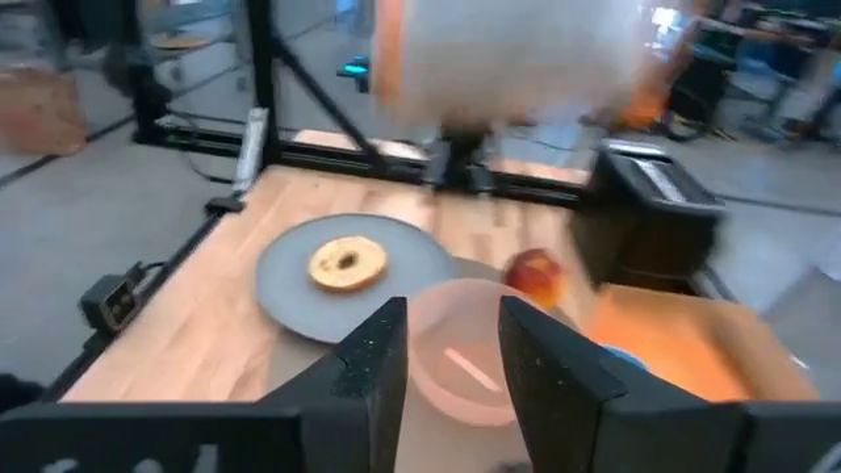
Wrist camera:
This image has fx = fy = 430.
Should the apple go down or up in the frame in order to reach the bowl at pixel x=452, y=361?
Down

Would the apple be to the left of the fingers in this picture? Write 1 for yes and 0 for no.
0

